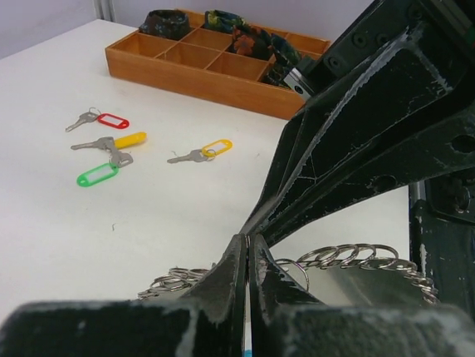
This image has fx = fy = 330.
I need the yellow tag at (x=221, y=146) at the green tag at (x=103, y=172). Do I move it left or right in the picture?
Left.
Imagine someone sliding the yellow tag at (x=221, y=146) over to the yellow key at (x=138, y=137). Right or left, in the image?
Left.
Tell me if the gripper is on the right or left side of the red tag at (x=109, y=120) as shown in the photo.
Right.
Does a 10 centimeters forward stroke of the gripper carry the fingertips past the green tag at (x=103, y=172)? Yes or no?
No.
gripper goes 10 centimeters forward, fingertips short of the yellow tag at (x=221, y=146)? Yes or no?
Yes.
